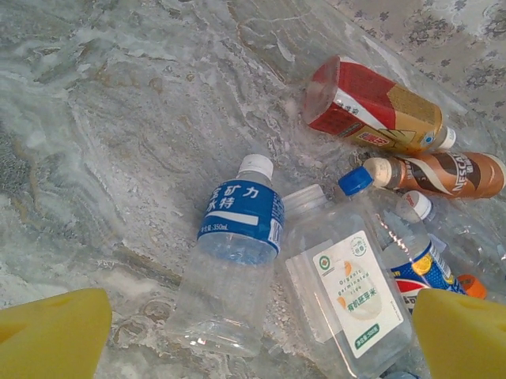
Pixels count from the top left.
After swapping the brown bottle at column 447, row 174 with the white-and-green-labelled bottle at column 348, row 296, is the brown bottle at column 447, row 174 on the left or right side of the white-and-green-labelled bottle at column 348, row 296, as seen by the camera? Left.
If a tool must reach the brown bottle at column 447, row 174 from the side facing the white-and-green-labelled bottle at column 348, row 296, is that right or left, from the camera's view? Left.
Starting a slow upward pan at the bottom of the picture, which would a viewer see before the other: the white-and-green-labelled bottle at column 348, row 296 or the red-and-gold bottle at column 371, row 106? The white-and-green-labelled bottle.
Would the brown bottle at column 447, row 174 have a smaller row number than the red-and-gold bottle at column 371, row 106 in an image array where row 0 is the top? No.
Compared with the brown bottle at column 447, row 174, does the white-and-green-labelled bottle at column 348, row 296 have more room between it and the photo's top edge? Yes.
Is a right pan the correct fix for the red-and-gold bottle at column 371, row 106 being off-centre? Yes.
